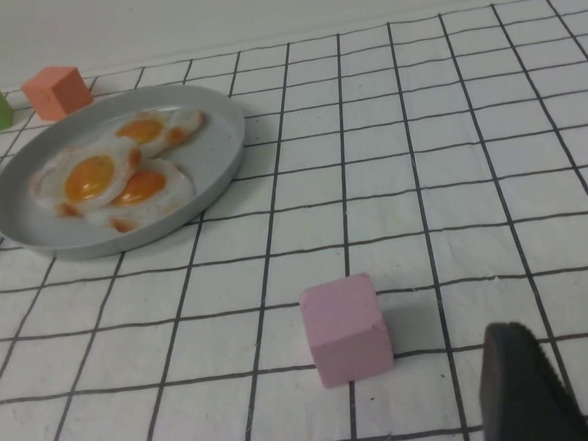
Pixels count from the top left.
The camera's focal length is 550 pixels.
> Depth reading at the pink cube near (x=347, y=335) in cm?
24.0cm
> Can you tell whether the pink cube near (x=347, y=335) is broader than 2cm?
yep
